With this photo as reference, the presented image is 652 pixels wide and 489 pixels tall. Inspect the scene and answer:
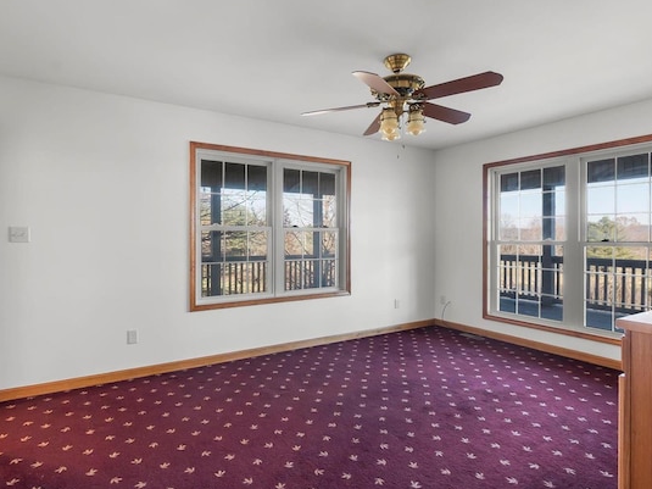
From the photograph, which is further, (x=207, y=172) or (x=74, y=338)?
(x=207, y=172)

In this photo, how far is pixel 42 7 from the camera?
7.50 feet

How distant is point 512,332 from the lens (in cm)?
519

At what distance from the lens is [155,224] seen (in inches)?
153

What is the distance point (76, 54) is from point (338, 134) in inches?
118

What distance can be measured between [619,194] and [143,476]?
4.99 m

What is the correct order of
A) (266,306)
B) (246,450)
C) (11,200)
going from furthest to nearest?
1. (266,306)
2. (11,200)
3. (246,450)

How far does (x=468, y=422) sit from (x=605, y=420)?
980 mm

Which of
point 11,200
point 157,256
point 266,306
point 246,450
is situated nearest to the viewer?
point 246,450

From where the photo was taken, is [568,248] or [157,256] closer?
[157,256]

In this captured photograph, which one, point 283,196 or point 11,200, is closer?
point 11,200

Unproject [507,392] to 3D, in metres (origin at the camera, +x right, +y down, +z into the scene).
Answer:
(1.54, 1.26, 3.52)

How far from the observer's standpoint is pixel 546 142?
483 centimetres

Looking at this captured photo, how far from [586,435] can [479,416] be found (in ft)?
2.14

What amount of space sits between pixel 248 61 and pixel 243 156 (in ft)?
5.19

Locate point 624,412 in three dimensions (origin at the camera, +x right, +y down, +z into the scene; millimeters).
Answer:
(995, 562, 1396)

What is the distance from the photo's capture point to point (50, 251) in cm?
336

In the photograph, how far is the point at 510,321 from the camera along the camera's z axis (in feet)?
17.0

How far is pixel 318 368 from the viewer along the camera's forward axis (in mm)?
4061

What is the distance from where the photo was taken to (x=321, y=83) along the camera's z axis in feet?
11.4

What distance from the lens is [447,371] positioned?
13.2ft

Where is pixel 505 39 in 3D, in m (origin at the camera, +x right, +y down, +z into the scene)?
(1.19, -1.37, 2.77)

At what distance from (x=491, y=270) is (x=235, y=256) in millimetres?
3356
